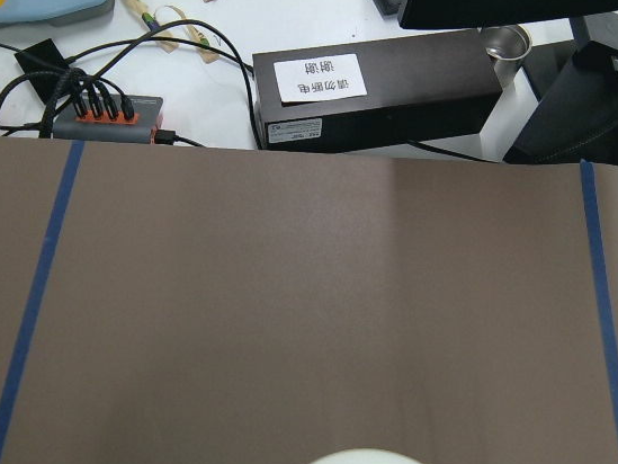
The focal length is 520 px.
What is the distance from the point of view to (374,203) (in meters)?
0.395

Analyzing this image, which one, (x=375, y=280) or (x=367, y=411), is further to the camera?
(x=375, y=280)

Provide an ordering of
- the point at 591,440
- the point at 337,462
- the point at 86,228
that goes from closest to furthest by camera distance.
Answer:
1. the point at 337,462
2. the point at 591,440
3. the point at 86,228

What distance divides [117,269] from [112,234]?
1.08 inches

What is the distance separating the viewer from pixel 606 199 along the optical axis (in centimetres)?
40.0

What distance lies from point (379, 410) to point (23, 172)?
12.33 inches

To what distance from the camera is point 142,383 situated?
0.340 metres

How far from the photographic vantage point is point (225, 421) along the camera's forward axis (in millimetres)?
331

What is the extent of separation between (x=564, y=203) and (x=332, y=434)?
0.808 ft

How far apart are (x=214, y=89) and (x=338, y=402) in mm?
363

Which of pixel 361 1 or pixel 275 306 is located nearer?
pixel 275 306

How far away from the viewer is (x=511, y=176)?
0.407 meters

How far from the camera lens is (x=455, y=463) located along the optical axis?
32.5 centimetres

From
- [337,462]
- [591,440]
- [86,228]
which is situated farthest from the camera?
[86,228]

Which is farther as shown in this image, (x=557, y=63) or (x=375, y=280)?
(x=557, y=63)

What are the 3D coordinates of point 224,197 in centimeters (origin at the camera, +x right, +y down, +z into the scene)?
(-6.4, -2.6, 39.4)

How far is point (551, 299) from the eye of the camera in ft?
1.211

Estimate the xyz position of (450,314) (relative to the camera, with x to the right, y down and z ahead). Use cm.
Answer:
(9.9, 5.8, 36.3)

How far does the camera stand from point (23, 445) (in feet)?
1.059

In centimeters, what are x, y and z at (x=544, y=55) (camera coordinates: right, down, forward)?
(26.4, -19.8, 57.9)

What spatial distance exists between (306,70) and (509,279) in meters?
0.262

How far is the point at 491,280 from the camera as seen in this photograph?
37.3cm

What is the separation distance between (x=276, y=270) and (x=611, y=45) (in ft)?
1.378
